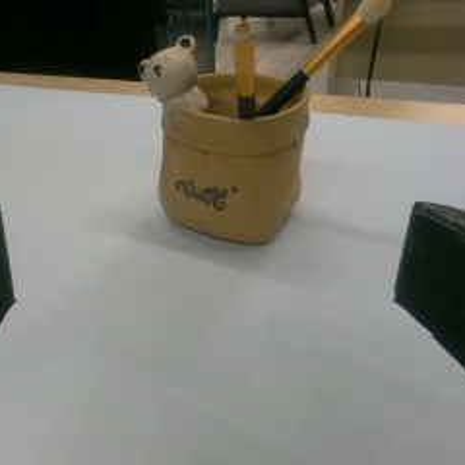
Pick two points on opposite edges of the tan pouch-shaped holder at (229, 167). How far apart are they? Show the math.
True size ≈ 7.5 cm
Edges: (163, 148), (299, 167)
Apparent size = √((299 - 163)² + (167 - 148)²) = 137 px
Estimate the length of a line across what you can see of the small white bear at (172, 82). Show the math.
True size ≈ 2.9 cm
Edges: (166, 48), (177, 107)
Apparent size = √((177 - 166)² + (107 - 48)²) = 60 px
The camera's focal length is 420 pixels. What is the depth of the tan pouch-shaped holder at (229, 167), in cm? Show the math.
Distance from the camera = focal length × true size / apparent size = 420 × 7.5 / 137 = 23.0 cm
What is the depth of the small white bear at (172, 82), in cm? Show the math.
Distance from the camera = focal length × true size / apparent size = 420 × 2.9 / 60 = 20.3 cm
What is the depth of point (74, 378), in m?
0.182
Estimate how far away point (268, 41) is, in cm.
320.8
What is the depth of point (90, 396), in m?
0.174
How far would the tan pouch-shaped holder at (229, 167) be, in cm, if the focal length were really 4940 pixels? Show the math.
Distance from the camera = focal length × true size / apparent size = 4940 × 7.5 / 137 = 270.4 cm
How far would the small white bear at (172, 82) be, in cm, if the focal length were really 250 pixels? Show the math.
Distance from the camera = focal length × true size / apparent size = 250 × 2.9 / 60 = 12.1 cm
